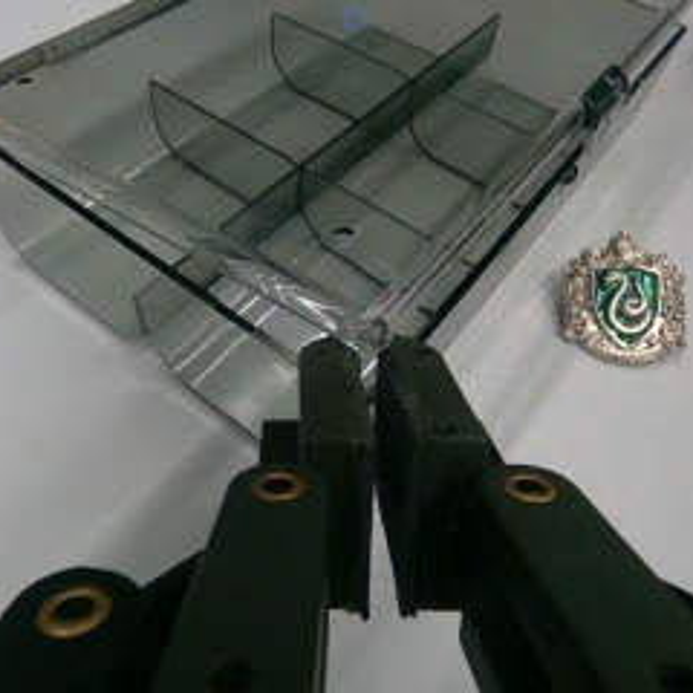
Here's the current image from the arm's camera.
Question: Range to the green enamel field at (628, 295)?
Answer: 17.7 centimetres

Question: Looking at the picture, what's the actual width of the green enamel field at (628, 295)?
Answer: 1.7 centimetres

